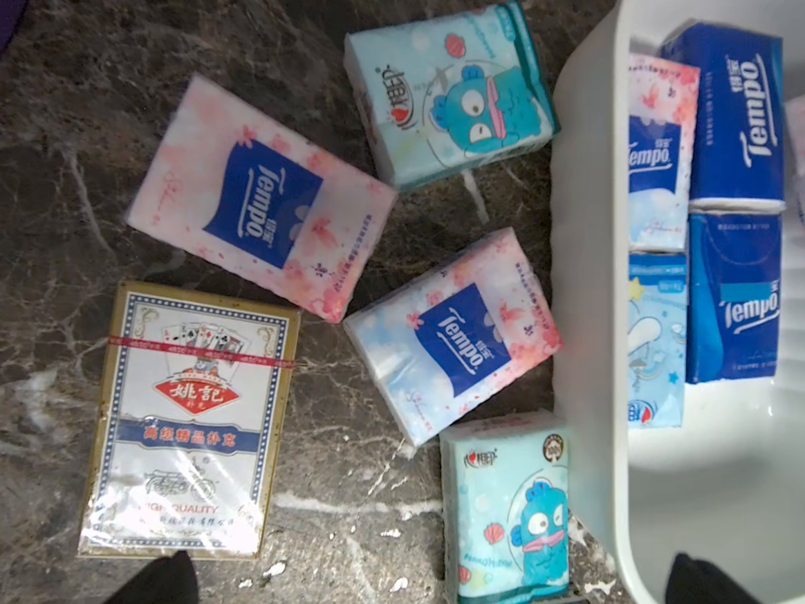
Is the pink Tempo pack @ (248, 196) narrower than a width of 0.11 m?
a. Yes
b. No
a. Yes
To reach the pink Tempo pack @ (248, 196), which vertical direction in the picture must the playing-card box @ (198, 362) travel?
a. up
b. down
a. up
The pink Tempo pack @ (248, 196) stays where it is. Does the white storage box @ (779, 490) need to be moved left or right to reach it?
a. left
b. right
a. left
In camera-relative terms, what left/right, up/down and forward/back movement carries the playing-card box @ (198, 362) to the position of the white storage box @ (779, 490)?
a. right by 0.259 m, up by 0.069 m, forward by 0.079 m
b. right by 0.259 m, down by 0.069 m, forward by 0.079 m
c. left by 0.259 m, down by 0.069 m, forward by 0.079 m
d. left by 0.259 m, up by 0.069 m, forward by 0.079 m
b. right by 0.259 m, down by 0.069 m, forward by 0.079 m
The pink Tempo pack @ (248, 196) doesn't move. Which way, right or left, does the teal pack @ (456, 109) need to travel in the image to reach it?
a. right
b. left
b. left
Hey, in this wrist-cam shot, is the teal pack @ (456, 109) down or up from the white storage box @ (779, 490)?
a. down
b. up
b. up
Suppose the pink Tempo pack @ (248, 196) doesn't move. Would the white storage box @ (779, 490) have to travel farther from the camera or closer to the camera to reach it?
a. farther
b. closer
b. closer
